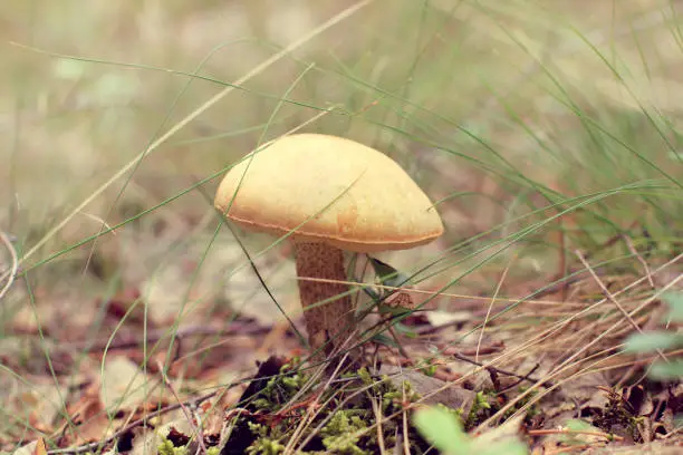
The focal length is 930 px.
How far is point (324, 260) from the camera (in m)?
0.365
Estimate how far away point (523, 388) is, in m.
0.346
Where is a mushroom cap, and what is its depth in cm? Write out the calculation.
Position in the image: (329, 194)
Endpoints: (224, 176), (439, 216)
Size in the image = √((439 - 224)² + (216 - 176)²) = 219 px
Actual size ≈ 7.7 cm
Depth = focal length · actual size / size in the image = 930 · 7.7 / 219 = 32.7 cm
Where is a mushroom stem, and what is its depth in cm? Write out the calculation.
Position in the image: (314, 292)
Endpoints: (316, 243), (332, 352)
Size in the image = √((332 - 316)² + (352 - 243)²) = 110 px
Actual size ≈ 4.4 cm
Depth = focal length · actual size / size in the image = 930 · 4.4 / 110 = 37.2 cm
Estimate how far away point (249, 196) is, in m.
0.326
